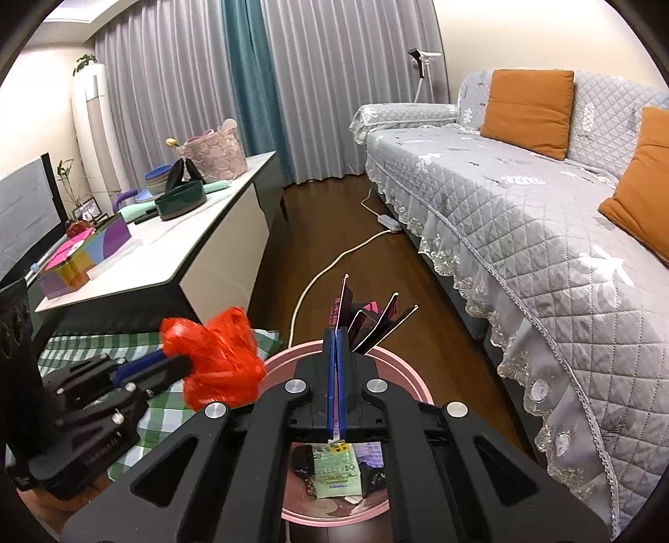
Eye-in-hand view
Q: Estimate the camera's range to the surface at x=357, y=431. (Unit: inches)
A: 2.6 inches
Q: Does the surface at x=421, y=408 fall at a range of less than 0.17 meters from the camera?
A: Yes
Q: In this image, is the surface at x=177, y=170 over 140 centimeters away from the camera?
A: No
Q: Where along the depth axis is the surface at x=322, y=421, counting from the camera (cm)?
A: 6.9 centimeters
